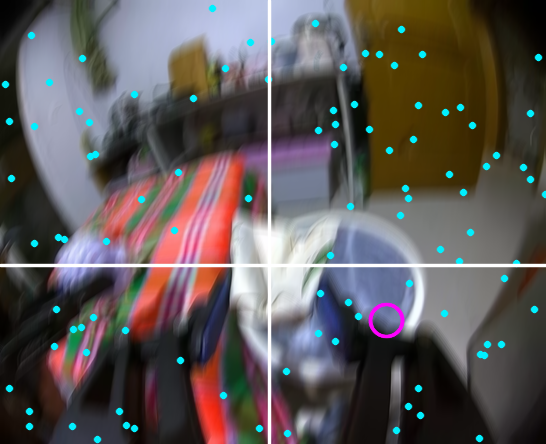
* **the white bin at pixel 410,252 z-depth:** 23.9 cm
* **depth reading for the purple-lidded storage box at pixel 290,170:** 102.0 cm
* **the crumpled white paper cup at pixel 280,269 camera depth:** 12.4 cm
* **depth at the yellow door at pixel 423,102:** 69.0 cm
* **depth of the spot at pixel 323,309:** 10.1 cm
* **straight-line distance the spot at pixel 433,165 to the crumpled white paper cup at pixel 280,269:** 124.7 cm
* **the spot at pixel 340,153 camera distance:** 128.6 cm
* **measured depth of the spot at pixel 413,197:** 102.6 cm
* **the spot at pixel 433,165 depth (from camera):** 88.5 cm
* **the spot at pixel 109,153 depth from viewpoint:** 99.0 cm
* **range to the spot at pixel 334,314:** 8.4 cm
